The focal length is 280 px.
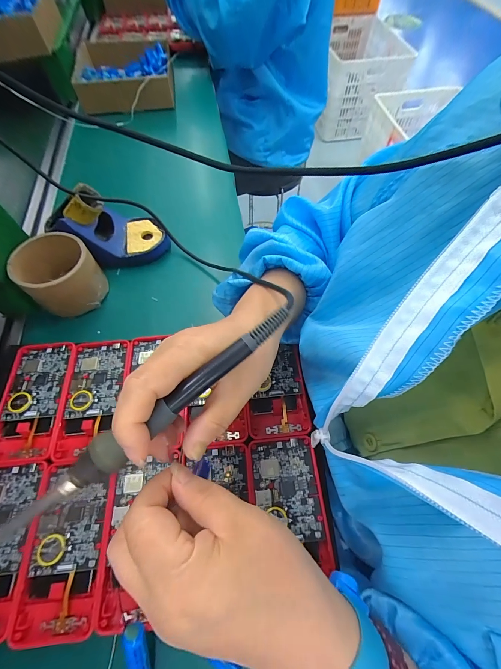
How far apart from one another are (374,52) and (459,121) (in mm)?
2513

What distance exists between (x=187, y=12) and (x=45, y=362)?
772mm

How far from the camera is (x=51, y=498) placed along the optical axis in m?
0.249

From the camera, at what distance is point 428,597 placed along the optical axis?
14.9cm

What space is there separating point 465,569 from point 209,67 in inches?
38.47

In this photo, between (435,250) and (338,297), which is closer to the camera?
(435,250)

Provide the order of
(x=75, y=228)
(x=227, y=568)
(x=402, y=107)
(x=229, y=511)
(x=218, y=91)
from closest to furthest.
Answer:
(x=227, y=568) < (x=229, y=511) < (x=75, y=228) < (x=218, y=91) < (x=402, y=107)

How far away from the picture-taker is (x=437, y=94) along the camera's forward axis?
1415 millimetres

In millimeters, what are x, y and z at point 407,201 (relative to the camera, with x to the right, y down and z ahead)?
(109, -93, 194)

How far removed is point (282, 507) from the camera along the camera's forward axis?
245mm

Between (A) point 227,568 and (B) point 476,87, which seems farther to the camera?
(B) point 476,87

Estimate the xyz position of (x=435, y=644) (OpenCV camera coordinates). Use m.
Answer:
(0.095, 0.159, 0.143)

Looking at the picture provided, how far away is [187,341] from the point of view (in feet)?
0.561

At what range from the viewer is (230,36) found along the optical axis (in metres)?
0.600

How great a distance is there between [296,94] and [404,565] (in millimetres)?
980

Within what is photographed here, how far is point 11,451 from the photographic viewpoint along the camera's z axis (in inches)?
10.63

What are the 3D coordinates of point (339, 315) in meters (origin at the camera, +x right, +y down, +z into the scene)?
(0.075, -0.016, 0.236)

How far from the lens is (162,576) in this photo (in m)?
0.124

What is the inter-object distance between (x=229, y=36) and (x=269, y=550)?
0.876 m

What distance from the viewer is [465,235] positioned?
14.2cm

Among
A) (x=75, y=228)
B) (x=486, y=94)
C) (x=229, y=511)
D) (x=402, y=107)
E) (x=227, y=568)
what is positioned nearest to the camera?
(x=227, y=568)

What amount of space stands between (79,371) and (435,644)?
34.6 centimetres
